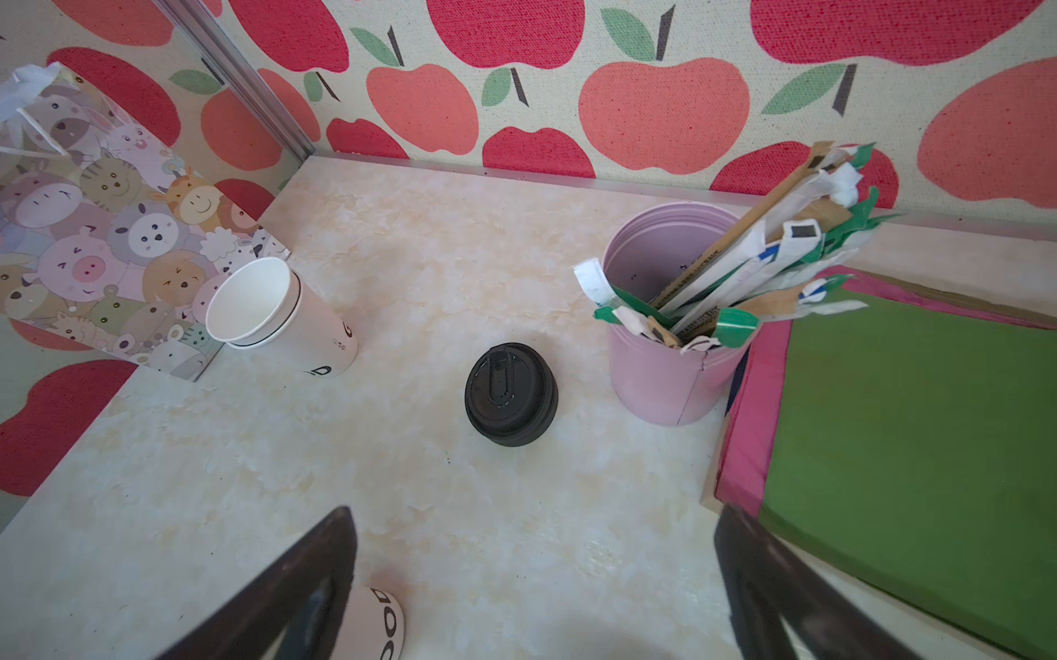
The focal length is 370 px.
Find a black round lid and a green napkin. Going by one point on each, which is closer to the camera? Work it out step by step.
Black round lid: at (511, 395), depth ≈ 34.5 cm
Green napkin: at (914, 429), depth ≈ 26.4 cm
Compare the depths: 26.4 < 34.5
Answer: green napkin
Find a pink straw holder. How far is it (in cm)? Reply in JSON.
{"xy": [657, 378], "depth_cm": 25.5}
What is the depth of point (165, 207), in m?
0.421
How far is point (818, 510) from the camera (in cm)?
25.2
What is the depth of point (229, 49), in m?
0.574
